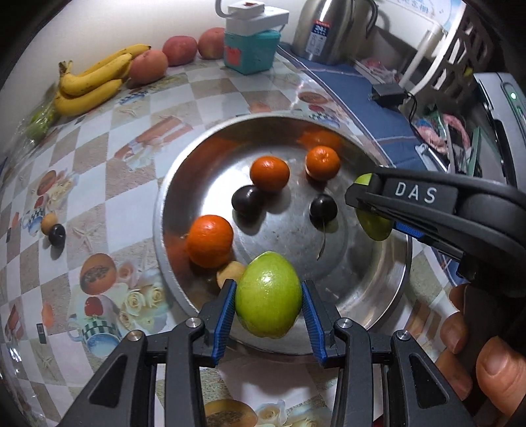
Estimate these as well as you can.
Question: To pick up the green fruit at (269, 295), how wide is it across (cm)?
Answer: Approximately 3.7 cm

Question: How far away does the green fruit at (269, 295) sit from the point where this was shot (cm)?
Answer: Approximately 9.7 cm

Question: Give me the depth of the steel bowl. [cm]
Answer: Approximately 17.9 cm

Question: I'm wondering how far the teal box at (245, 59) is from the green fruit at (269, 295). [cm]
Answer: Approximately 35.4 cm

